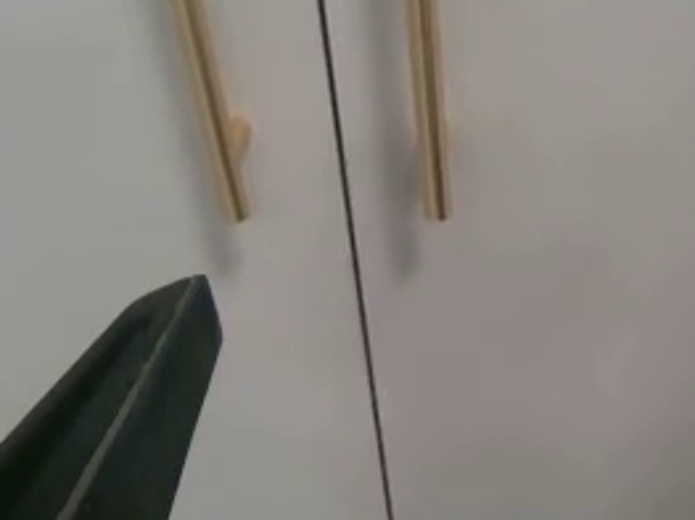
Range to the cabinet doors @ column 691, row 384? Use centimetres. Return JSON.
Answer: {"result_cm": 38.9}
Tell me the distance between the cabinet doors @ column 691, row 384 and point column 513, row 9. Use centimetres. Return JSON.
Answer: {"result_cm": 20.2}
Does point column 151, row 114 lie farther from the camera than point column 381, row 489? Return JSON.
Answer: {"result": false}
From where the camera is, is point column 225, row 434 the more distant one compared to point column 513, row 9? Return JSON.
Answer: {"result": true}
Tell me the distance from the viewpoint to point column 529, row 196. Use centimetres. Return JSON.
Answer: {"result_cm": 34.1}
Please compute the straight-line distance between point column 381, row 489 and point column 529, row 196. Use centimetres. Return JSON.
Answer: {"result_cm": 19.6}
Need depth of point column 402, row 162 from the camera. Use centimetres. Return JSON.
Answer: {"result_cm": 33.8}
